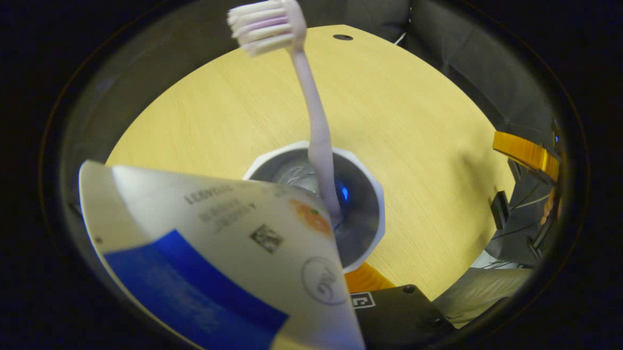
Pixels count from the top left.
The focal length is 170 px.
The distance from the camera to the point at <435, 206> comes out to 0.19 m.
As far as I can tell, the point at <435, 272> is 0.16 m from the camera.
The point at <190, 125> has a depth from the camera of 0.22 m.
The segment joining the point at <435, 272> and the point at <182, 151> has a length of 0.46 m.
The point at <214, 105> lies at roughly 0.23 m from the camera.
The image puts the point at <268, 125> at a depth of 0.22 m.
The point at <432, 187> has a depth from the camera of 0.20 m.
